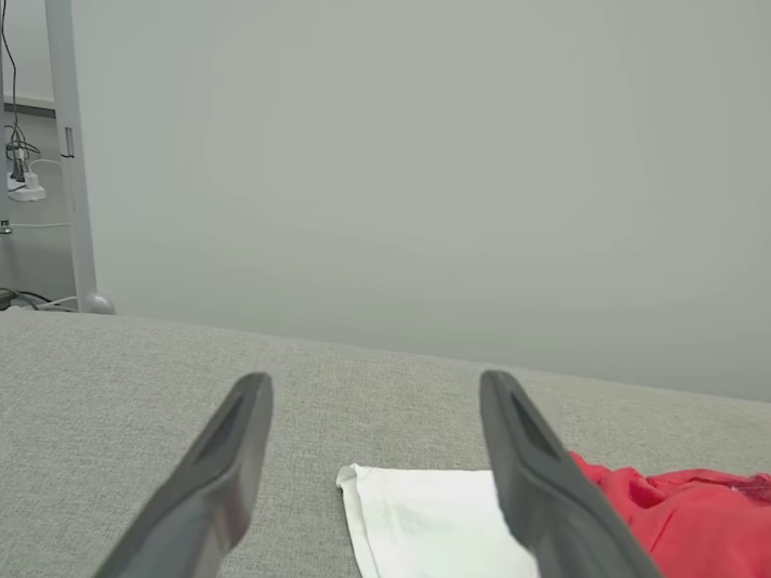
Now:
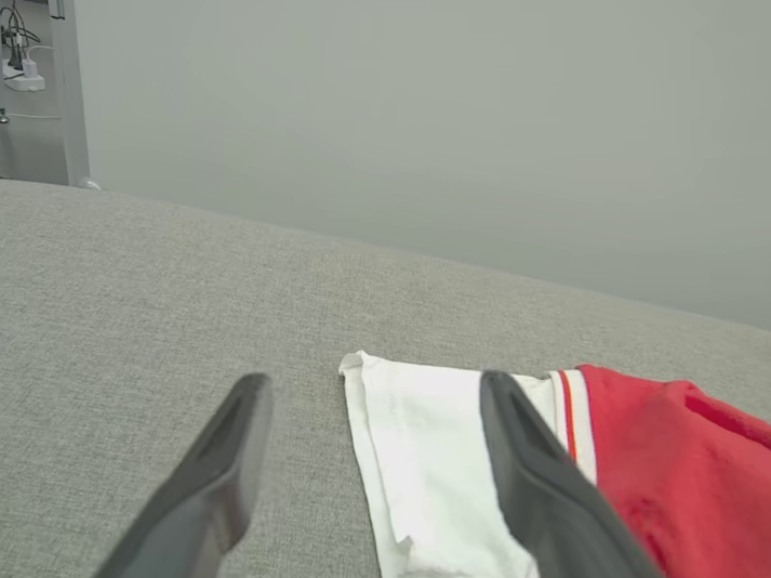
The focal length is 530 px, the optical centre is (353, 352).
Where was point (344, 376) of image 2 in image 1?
[342, 488]
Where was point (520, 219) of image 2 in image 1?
[498, 306]
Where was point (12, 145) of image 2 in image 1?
[16, 255]
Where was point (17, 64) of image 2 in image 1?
[19, 176]
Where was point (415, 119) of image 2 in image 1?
[394, 226]
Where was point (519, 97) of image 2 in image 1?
[486, 202]
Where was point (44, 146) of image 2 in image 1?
[47, 254]
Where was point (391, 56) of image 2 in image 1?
[368, 175]
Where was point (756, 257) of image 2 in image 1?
[721, 325]
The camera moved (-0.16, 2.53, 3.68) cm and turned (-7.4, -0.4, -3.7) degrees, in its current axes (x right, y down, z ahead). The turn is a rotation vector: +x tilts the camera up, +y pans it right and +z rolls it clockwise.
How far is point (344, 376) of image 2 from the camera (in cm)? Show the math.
In image 1: (342, 488)
Lens distortion: small
With the camera's turn undone = (342, 488) rotated by (7.4, 0.4, 3.7) degrees = (340, 416)
Parallax in y = 416 - 376 = 40 px
Pixels from centre = 416 - 352 = 64 px
Depth = (focal length * move down - pixels from centre * move ahead) / parallax = (530 * 2.53 - 64 * 3.68) / 40 = (1340.9 - 235.52) / 40 = 1105.38 / 40 = 27.6 cm
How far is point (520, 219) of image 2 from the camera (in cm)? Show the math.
In image 1: (498, 306)
Lens distortion: small
With the camera's turn undone = (498, 306) rotated by (7.4, 0.4, 3.7) degrees = (510, 246)
Parallax in y = 246 - 219 = 27 px
Pixels from centre = 246 - 352 = -106 px
Depth = (focal length * move down - pixels from centre * move ahead) / parallax = (530 * 2.53 - (-106) * 3.68) / 27 = (1340.9 - (-390.08)) / 27 = 1730.98 / 27 = 64.1 cm
